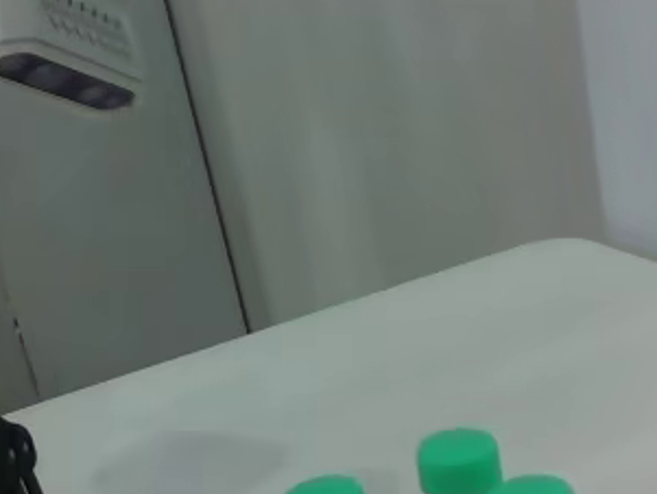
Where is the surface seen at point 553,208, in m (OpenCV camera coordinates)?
(0.203, -0.034, 1.215)

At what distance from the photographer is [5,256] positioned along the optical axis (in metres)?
2.032

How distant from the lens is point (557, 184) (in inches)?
47.07

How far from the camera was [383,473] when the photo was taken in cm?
60.7

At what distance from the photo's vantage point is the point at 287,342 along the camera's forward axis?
0.792 m

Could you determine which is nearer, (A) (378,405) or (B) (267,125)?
(A) (378,405)

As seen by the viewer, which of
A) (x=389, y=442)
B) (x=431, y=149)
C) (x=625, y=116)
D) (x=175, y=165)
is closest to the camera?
(x=389, y=442)

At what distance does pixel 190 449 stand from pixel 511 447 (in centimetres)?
16.5

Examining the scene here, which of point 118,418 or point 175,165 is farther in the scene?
point 175,165

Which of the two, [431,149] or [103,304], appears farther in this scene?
[103,304]

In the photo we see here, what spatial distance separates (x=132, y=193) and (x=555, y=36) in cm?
104.9

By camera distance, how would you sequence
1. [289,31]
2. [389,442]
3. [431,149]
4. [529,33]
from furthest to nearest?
[289,31] > [431,149] > [529,33] > [389,442]

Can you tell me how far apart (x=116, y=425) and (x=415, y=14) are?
0.738 metres

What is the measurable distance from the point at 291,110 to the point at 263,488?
1136mm

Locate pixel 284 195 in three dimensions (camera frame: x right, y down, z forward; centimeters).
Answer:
(-6.0, -7.1, 182.4)

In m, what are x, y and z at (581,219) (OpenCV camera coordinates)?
(0.222, -0.023, 1.180)

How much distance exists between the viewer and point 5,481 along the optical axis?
1.486ft

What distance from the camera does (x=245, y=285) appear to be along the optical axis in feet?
6.936

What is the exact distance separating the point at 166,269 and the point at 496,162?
3.034 ft

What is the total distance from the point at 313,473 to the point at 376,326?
0.607 feet

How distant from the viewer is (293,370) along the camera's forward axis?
2.442 ft

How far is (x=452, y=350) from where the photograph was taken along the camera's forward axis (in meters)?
0.732

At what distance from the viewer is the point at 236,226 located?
2047mm
